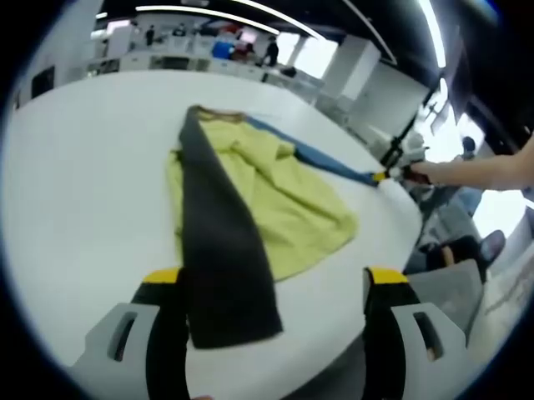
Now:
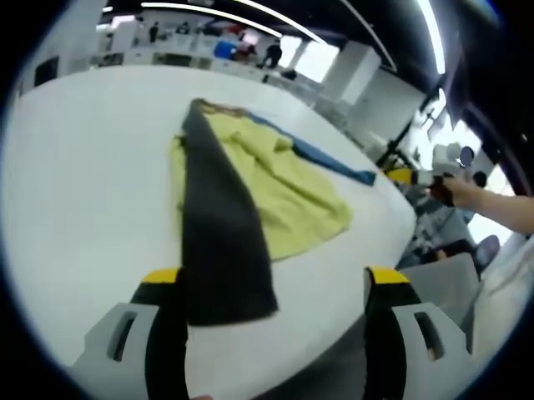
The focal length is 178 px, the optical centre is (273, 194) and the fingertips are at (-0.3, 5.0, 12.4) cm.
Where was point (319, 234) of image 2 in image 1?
[323, 248]
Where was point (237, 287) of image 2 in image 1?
[240, 311]
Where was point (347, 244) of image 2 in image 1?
[352, 255]
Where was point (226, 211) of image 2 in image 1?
[226, 234]
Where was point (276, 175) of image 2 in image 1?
[278, 187]
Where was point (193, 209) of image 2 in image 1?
[191, 231]
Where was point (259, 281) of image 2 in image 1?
[262, 303]
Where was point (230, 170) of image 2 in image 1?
[228, 187]
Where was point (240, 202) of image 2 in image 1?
[240, 221]
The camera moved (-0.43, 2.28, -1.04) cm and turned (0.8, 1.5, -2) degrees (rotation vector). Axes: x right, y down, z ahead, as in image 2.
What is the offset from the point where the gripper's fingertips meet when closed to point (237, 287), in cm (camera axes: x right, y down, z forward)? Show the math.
Same point in image 1: (240, 311)
Lens distortion: too large to triangulate
Depth by eye ≈ 14.2 cm
Right of the camera ≈ -3.3 cm
Down from the camera ≈ 8.4 cm
From the fingertips = (right, down, depth) - fingertips = (-3.3, 8.4, 14.2) - (-0.3, 5.0, 12.4) = (-3.0, 3.4, 1.8) cm
If I closed now, would that point be between the fingertips? no
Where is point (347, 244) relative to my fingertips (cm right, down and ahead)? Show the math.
Same point in image 1: (352, 255)
Lens distortion: too large to triangulate
Depth by eye ≈ 26.0 cm
Right of the camera ≈ 11.8 cm
Down from the camera ≈ 8.0 cm
From the fingertips = (right, down, depth) - fingertips = (11.8, 8.0, 26.0) - (-0.3, 5.0, 12.4) = (12.1, 3.0, 13.6) cm
If I closed now, would that point be between the fingertips? no
